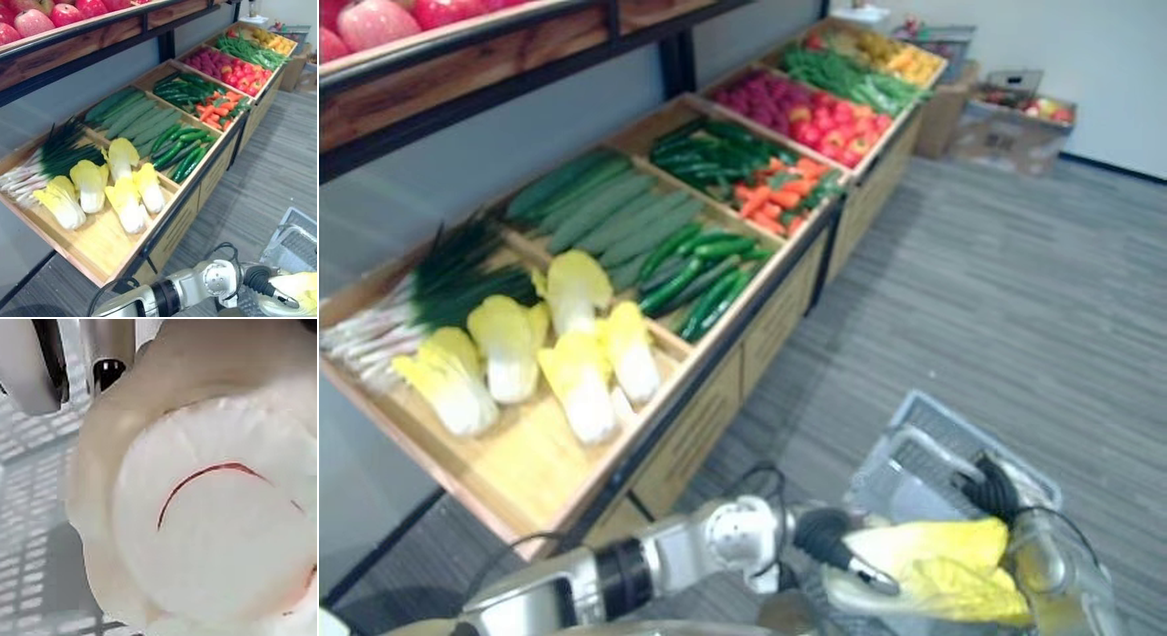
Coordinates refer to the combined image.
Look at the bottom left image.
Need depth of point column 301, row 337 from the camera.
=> approximately 3.2 inches
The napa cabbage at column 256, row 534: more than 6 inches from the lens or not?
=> no
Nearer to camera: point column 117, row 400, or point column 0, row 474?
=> point column 117, row 400
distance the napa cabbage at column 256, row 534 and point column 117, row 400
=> approximately 1.7 inches
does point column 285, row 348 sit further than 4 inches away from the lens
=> no
